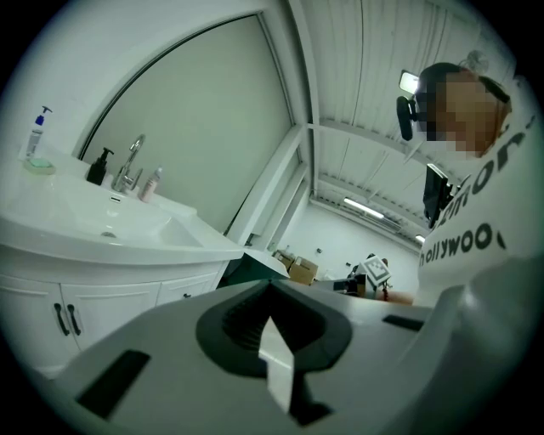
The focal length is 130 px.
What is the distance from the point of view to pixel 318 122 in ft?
5.153

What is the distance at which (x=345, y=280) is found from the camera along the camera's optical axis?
249mm

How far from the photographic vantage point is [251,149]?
4.132 ft

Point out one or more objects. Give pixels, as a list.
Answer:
- large mirror (187, 127)

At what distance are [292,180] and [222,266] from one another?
2.195m

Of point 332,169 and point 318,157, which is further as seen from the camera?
point 332,169

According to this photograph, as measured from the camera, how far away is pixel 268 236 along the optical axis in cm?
231.5

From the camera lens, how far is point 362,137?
1364 mm

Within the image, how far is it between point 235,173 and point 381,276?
133.1 centimetres

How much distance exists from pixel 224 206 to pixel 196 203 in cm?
35.3

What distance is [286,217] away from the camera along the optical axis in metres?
2.970

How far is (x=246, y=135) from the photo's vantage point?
1.109m

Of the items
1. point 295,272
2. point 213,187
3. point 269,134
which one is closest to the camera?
point 213,187

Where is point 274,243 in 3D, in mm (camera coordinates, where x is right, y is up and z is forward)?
(55, -568, 2857)

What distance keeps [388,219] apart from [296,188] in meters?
2.485

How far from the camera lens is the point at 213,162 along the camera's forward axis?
969mm

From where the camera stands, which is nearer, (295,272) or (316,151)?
(316,151)

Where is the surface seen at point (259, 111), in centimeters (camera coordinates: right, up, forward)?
(-12.2, 108.3, 107.8)
